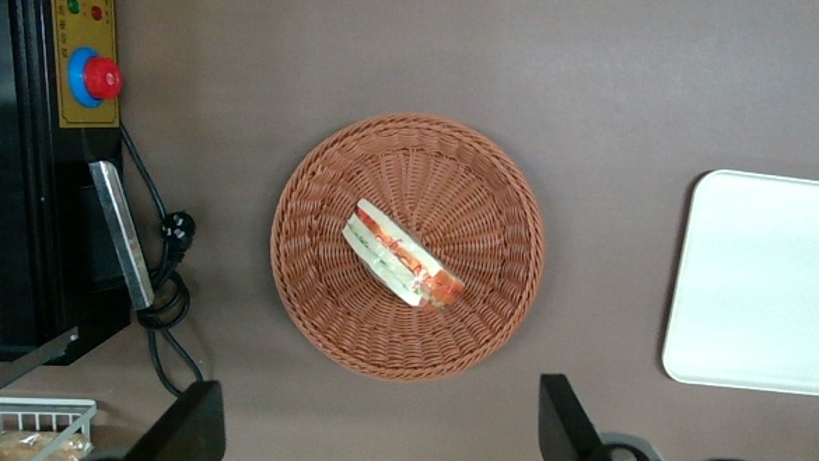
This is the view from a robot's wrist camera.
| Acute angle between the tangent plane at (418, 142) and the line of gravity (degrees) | 39 |
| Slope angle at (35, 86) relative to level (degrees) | 54 |
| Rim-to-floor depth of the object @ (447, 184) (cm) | 4.5 |
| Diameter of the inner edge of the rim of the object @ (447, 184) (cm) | 27.6 |
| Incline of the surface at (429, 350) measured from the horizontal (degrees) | 47 |
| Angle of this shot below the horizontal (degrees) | 79 |
